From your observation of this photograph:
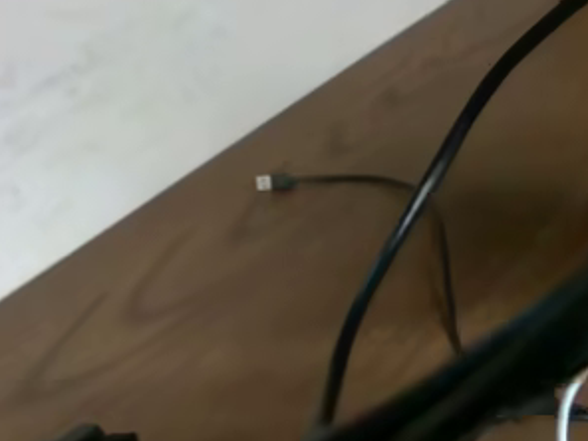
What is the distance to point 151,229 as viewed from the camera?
586mm

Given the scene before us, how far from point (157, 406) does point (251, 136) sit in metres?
0.303

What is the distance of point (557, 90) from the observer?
629 millimetres

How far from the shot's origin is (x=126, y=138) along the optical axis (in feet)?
1.874

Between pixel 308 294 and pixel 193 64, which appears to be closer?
pixel 308 294

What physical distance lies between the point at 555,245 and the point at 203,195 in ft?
1.029

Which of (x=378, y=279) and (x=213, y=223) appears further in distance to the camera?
(x=213, y=223)

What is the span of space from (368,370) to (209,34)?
329 mm

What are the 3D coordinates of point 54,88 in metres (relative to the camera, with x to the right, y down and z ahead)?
(-0.179, -0.100, 0.512)

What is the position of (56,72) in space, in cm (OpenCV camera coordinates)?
(-17.6, -11.1, 50.9)

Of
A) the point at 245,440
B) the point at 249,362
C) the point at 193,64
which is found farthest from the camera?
the point at 193,64

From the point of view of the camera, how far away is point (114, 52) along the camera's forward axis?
0.533 metres

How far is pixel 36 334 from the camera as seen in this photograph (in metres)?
0.521

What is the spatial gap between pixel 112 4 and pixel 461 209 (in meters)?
0.321

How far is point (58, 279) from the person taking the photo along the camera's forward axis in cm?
56.3

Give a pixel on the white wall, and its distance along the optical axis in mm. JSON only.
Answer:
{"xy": [26, 74], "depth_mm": 494}

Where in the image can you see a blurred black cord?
[525,362]

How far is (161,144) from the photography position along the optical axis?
0.600 meters

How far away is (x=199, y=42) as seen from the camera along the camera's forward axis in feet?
1.907
